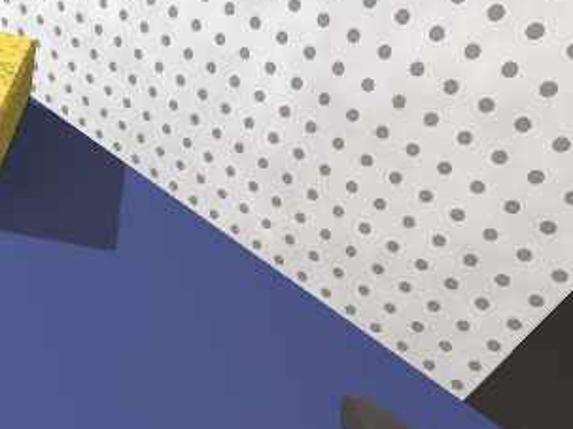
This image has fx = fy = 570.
Input: Tell me: pixel (x=468, y=89) or pixel (x=250, y=293), which is nearer the camera?
Options: pixel (x=250, y=293) | pixel (x=468, y=89)
Output: pixel (x=250, y=293)
Input: What's the z-distance of pixel (x=246, y=339) from the camera?
Options: 39.3 cm | 22.0 cm | 12.3 cm | 70.1 cm
Output: 22.0 cm
Input: what is distance of pixel (x=377, y=290) to the camera
Options: 90.0 cm | 62.1 cm
Output: 62.1 cm
